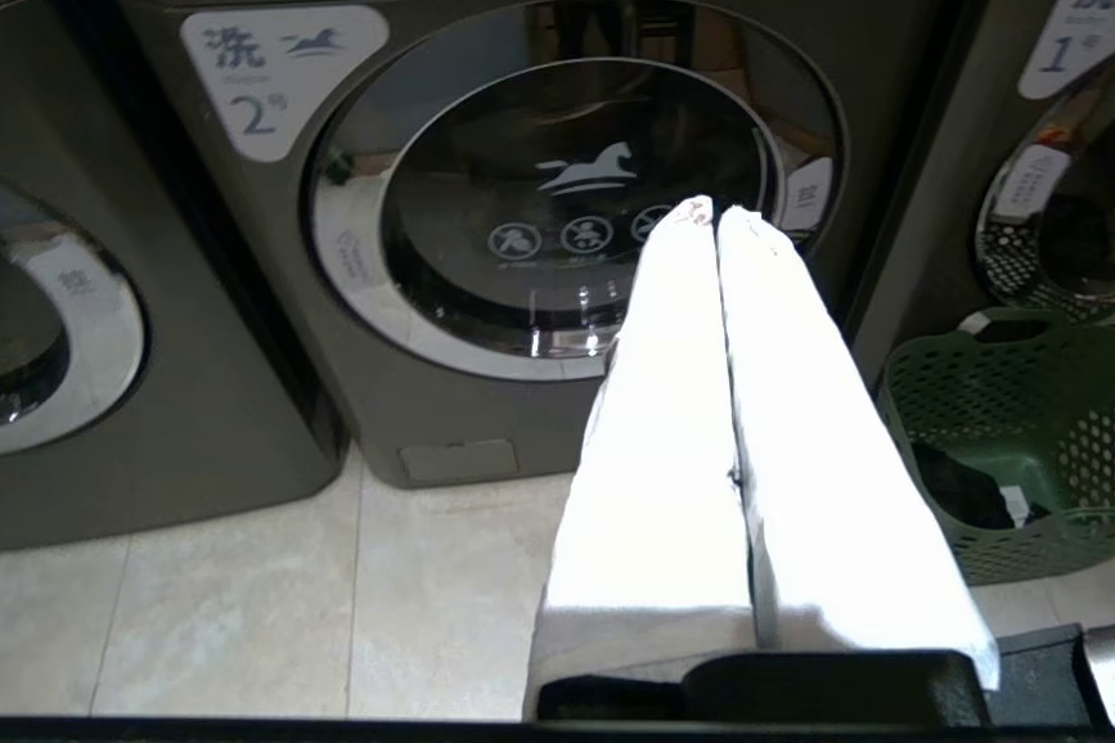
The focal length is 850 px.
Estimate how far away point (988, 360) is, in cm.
115.6
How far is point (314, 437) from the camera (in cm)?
118.3
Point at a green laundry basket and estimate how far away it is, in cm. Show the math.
Location: (1048, 436)
Edges: (986, 311), (1112, 556)
Apparent span = √((1112 - 986)² + (556 - 311)²) = 276 px
True span ≈ 37.9 cm
Depth = focal length × true span / apparent span = 850 × 37.9 / 276 = 116.7 cm
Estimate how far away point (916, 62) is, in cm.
80.6
